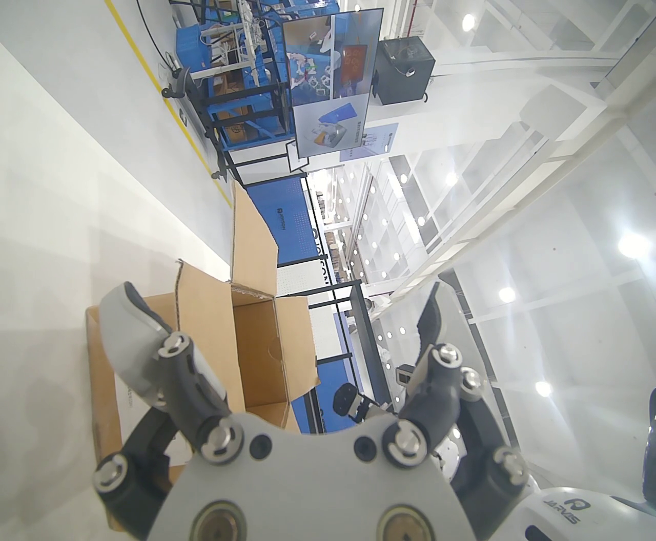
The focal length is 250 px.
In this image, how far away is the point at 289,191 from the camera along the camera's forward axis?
3786 mm

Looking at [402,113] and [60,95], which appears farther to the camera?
[402,113]

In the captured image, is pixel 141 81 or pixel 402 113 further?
pixel 402 113

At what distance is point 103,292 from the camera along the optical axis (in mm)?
269

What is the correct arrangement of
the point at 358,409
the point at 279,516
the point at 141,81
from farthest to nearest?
the point at 141,81, the point at 358,409, the point at 279,516

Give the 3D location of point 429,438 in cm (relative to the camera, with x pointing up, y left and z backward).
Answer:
(-4.2, -3.0, -6.1)

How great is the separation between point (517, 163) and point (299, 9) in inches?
155.23

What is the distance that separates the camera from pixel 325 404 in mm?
2975

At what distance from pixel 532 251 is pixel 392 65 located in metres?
3.77

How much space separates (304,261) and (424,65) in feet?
9.30

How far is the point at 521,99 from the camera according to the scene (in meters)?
3.31

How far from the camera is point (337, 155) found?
346.8cm

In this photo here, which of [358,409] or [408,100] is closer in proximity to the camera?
[358,409]

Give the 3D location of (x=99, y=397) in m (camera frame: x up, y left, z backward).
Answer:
(-0.122, 0.213, -0.231)

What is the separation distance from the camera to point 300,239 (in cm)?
357.7

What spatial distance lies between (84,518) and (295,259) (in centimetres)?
335.8

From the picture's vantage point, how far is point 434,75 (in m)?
3.26

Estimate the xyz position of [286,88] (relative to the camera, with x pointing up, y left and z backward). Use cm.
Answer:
(180.7, 26.5, -232.0)

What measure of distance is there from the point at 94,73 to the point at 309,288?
2.80 m

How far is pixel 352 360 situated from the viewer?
3149mm

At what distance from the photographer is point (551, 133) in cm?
322.5

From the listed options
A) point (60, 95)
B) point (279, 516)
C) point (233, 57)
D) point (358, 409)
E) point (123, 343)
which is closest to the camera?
point (279, 516)

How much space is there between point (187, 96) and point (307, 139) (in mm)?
1270
